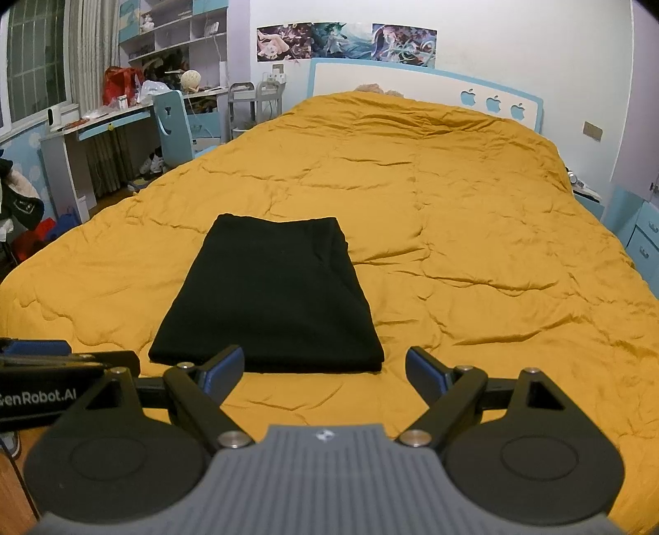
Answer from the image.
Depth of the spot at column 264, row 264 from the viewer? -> 19.9in
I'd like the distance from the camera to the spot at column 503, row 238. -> 26.0in
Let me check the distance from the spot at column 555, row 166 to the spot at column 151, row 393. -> 73.6in
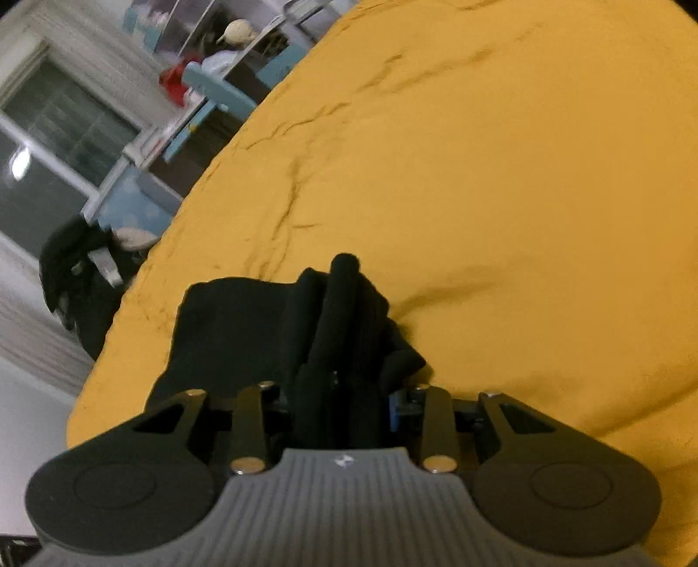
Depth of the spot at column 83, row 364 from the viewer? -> 62.2in
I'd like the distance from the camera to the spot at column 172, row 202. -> 78.1in
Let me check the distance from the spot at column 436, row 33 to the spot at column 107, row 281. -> 78.8in
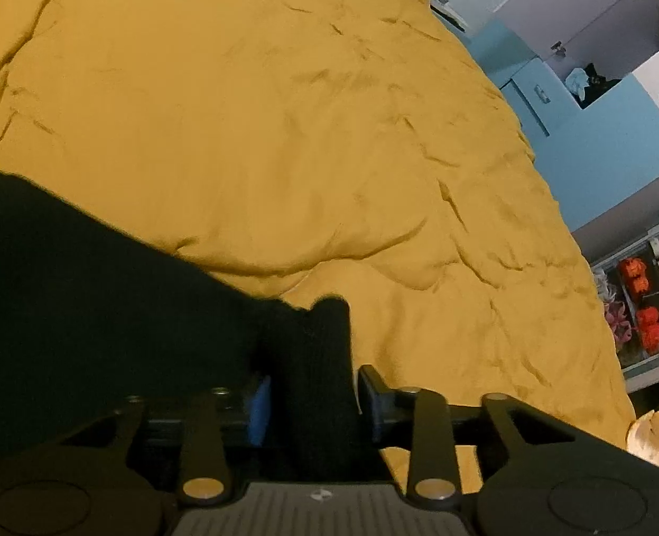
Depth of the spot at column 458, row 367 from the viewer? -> 10.4in
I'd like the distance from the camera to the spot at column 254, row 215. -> 9.1in
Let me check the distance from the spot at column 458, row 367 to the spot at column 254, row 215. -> 6.8in
